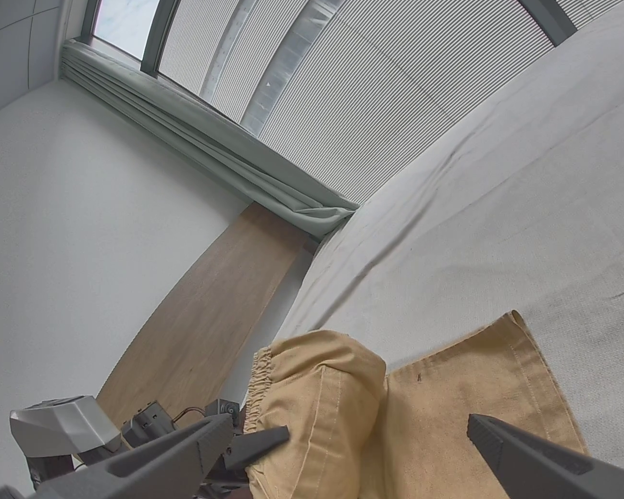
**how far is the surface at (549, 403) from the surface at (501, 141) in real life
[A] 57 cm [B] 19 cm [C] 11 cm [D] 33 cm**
[A] 57 cm

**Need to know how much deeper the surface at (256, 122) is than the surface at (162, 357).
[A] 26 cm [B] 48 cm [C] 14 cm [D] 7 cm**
[B] 48 cm

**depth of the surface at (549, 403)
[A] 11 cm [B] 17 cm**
[A] 11 cm

